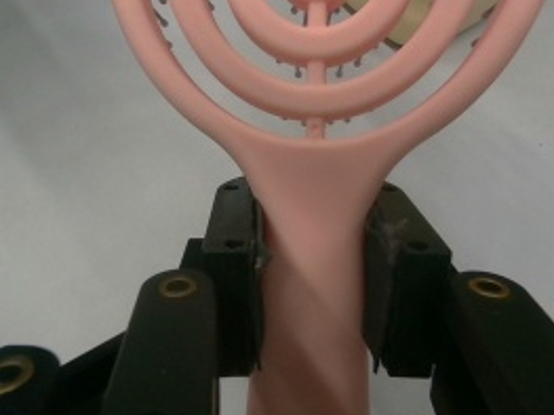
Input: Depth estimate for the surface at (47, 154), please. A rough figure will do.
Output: 9 inches.
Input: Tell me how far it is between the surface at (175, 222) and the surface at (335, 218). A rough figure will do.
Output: I get 5 inches.
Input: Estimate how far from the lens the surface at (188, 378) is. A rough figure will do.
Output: 2 inches.
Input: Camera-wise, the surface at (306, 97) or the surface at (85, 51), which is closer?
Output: The surface at (306, 97) is in front.
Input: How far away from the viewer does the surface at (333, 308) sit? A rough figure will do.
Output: It's about 3 inches away.
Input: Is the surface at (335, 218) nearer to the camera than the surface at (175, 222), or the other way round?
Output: It's the surface at (335, 218).
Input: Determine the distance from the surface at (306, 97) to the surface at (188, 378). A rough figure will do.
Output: The distance is about 2 inches.
